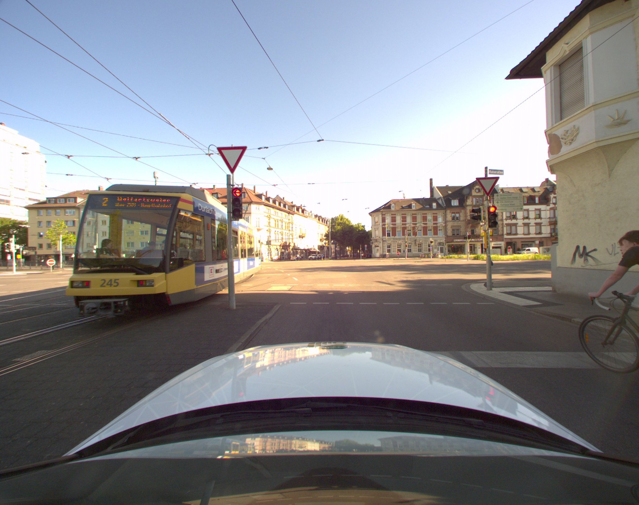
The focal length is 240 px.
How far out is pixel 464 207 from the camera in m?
57.0

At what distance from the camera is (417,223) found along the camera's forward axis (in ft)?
188

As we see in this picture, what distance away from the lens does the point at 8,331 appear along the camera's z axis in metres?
4.59

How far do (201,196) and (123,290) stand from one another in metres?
3.42

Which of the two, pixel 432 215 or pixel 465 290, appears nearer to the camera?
pixel 465 290

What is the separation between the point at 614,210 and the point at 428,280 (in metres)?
6.89

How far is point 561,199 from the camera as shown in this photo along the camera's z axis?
739 cm

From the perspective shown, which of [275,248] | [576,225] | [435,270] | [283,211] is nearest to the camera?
[576,225]

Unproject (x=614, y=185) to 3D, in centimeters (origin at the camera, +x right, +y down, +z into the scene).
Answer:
(731, -163, 602)

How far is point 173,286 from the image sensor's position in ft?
17.6

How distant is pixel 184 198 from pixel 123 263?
6.17 feet

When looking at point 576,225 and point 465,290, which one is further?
point 465,290

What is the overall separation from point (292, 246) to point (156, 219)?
66928 millimetres

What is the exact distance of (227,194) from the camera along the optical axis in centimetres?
628

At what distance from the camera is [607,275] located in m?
2.90

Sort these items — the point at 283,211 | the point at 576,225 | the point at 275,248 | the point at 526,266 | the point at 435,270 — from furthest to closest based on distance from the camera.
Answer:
1. the point at 283,211
2. the point at 275,248
3. the point at 526,266
4. the point at 435,270
5. the point at 576,225

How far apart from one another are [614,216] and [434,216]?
55.2m

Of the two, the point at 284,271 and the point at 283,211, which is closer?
the point at 284,271

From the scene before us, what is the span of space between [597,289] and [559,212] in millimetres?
6170

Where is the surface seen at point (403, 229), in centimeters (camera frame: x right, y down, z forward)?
(1911, -512, 5743)

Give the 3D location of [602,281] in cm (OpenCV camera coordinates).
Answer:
(343, 37, 294)

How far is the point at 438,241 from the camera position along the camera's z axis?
57195mm

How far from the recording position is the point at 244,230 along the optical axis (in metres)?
11.7
